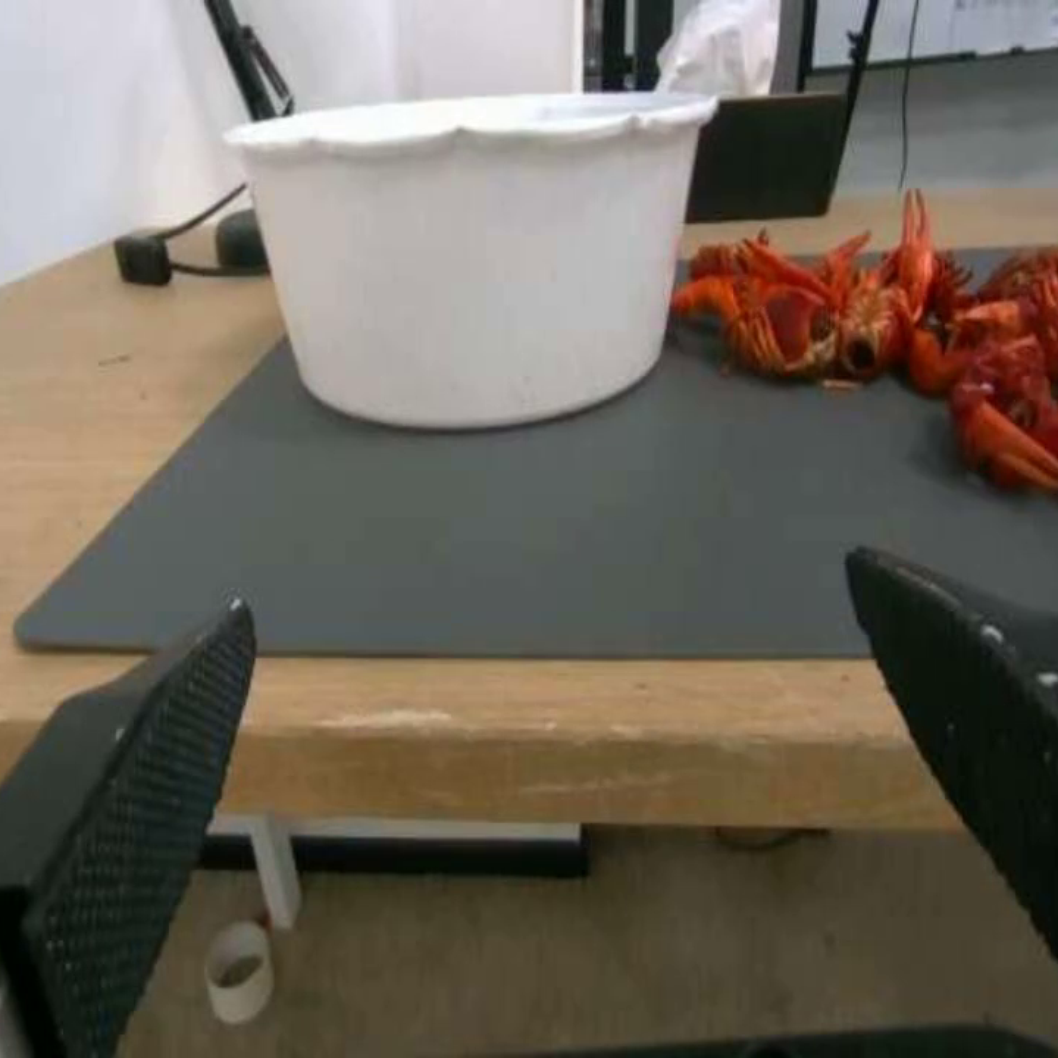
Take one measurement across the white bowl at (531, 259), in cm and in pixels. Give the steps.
Real size ≈ 17.4 cm
Edges: (273, 273), (675, 252)
Size in pixels = √((675 - 273)² + (273 - 252)²) = 403 px
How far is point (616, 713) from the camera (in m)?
0.166
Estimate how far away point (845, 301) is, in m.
0.330
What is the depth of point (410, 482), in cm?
26.5
